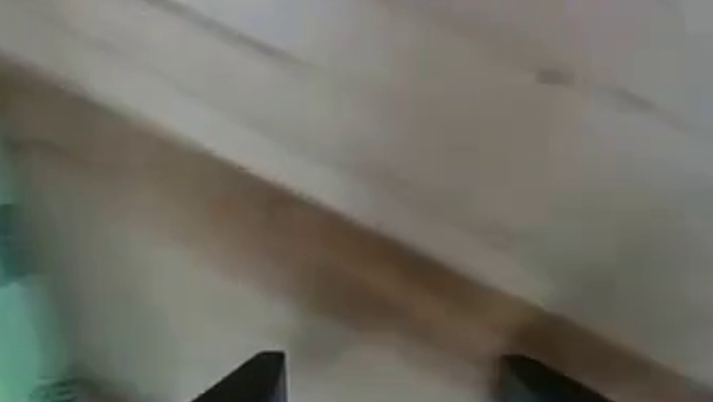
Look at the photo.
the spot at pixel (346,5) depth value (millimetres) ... 104
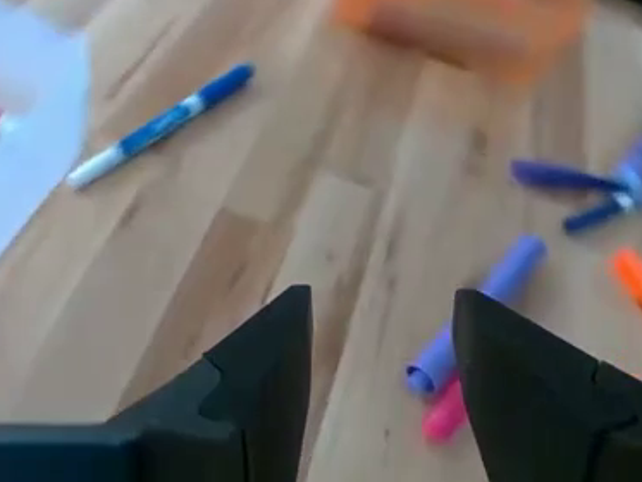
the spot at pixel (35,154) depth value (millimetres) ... 261
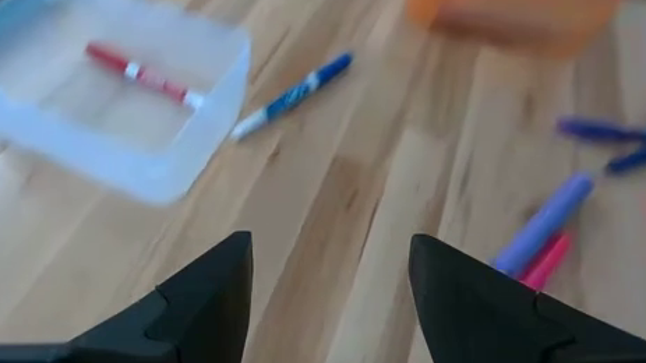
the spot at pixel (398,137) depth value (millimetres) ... 365
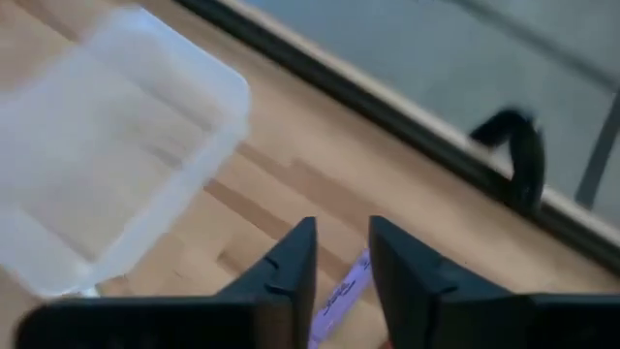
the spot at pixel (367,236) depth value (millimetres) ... 271
